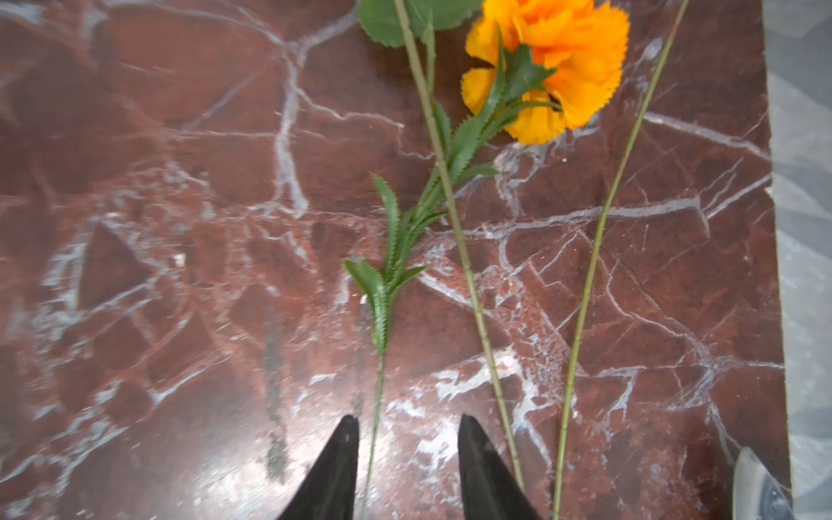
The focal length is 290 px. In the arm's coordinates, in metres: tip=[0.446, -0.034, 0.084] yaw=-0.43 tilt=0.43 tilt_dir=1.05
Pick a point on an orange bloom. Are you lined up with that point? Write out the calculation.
Orange bloom: pixel (573, 35)
Going straight down, the gripper lands at: (402, 350)
Offset right in the image ≈ 0.062 m
Offset up in the image ≈ 0.131 m
Image right, in the arm's axes = (cos(yaw), sin(yaw)) = (cos(-0.43), sin(-0.43)) = (0.909, -0.417)
Image up, in the arm's axes = (-sin(yaw), cos(yaw)) = (0.417, 0.909)
Move = offset right * image right + offset up * image up = 0.062 * (0.909, -0.417) + 0.131 * (0.417, 0.909) = (0.111, 0.093) m
Target = tip + move = (0.446, -0.034) + (0.111, 0.093) = (0.557, 0.059) m
Distance to move = sqrt(0.111^2 + 0.093^2) = 0.145 m
Lined up (within 0.02 m)? 0.145 >= 0.02, so no
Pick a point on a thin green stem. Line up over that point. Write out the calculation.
Thin green stem: pixel (665, 51)
Going straight down, the gripper lands at: (402, 350)
Offset right in the image ≈ 0.141 m
Offset up in the image ≈ 0.157 m
Image right, in the arm's axes = (cos(yaw), sin(yaw)) = (cos(-0.43), sin(-0.43)) = (0.909, -0.417)
Image up, in the arm's axes = (-sin(yaw), cos(yaw)) = (0.417, 0.909)
Move = offset right * image right + offset up * image up = 0.141 * (0.909, -0.417) + 0.157 * (0.417, 0.909) = (0.194, 0.084) m
Target = tip + move = (0.446, -0.034) + (0.194, 0.084) = (0.640, 0.050) m
Distance to move = sqrt(0.194^2 + 0.084^2) = 0.211 m
Lined up before moving (within 0.02 m)? 0.211 >= 0.02, so no
